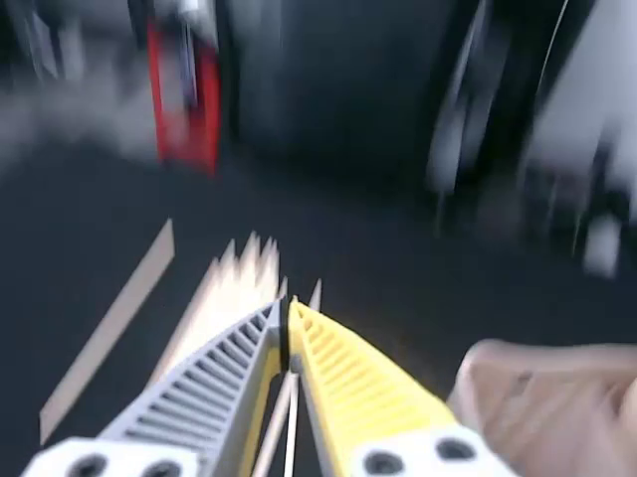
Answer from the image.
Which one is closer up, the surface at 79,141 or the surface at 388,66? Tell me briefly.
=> Going with the surface at 79,141.
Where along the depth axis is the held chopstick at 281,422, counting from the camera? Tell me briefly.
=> Approximately 13.2 in.
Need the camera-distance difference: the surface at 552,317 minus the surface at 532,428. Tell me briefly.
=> by 6.8 in
